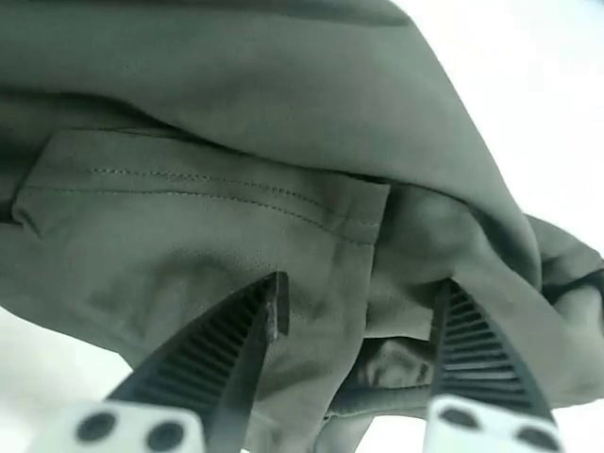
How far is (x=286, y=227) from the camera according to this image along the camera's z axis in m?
0.136

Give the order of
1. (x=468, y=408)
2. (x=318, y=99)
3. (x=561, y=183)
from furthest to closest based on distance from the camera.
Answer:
(x=561, y=183) > (x=318, y=99) > (x=468, y=408)

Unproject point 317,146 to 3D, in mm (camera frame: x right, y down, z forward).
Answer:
(2, -22, 117)

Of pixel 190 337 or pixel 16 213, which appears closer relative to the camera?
pixel 190 337

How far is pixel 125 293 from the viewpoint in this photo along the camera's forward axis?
0.140 m

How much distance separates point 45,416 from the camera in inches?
7.75

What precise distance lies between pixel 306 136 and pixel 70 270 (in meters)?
0.086

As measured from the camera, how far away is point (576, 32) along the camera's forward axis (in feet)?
0.435

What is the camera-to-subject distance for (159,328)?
14.3cm

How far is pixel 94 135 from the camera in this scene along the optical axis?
130mm

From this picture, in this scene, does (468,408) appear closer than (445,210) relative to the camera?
Yes

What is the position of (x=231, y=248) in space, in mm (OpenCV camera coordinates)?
(-26, 7, 137)

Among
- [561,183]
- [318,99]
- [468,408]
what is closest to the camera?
[468,408]

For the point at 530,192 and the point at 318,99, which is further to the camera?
the point at 530,192

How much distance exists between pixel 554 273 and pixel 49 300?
0.565 feet

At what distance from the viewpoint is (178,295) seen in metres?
0.141

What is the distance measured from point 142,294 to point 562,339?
0.138 metres

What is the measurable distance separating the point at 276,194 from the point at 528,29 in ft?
0.307

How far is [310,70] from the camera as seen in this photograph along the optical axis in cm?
11.0

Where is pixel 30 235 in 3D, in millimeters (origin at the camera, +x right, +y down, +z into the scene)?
(-86, 3, 131)

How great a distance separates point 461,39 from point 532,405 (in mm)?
107

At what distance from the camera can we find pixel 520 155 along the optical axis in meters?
0.147

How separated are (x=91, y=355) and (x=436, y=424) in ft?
0.524
